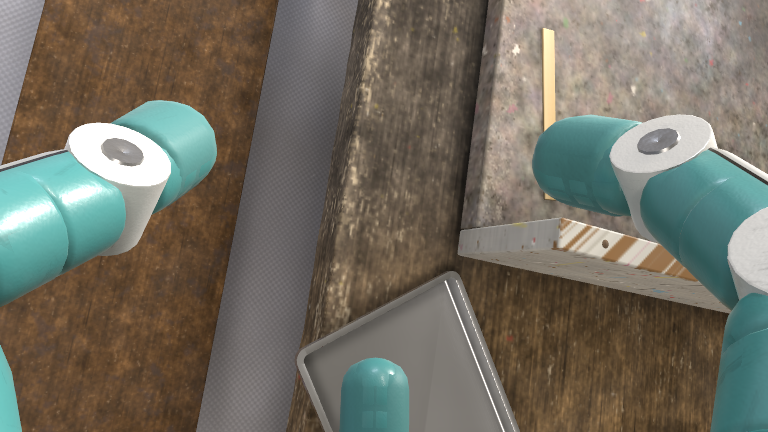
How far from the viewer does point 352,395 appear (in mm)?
151

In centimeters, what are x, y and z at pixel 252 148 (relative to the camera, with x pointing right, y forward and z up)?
(-23.6, 106.2, 12.1)

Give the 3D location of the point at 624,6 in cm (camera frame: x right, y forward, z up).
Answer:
(17.4, 42.9, 15.2)

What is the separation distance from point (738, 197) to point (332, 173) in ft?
1.020

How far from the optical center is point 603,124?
110 millimetres

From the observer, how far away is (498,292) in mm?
398

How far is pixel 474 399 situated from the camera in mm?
380

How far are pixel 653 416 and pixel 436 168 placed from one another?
26.1 centimetres

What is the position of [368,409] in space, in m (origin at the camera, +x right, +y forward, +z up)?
(-0.004, 0.148, -0.048)

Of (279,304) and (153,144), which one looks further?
(279,304)

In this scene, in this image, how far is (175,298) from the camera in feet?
1.915

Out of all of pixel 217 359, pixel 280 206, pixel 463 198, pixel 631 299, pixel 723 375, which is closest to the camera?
pixel 723 375

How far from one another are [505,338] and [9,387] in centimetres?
36.1

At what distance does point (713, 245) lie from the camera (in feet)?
0.261

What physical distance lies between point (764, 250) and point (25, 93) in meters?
0.612

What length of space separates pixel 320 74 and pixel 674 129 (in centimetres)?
108.1

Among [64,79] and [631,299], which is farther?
[64,79]

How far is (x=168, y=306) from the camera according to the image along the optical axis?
580mm

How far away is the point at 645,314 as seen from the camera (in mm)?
459

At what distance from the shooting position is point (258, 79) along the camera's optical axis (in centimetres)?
64.3

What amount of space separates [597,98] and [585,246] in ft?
0.512

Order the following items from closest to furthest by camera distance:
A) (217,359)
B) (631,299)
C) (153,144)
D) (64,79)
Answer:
1. (153,144)
2. (631,299)
3. (64,79)
4. (217,359)
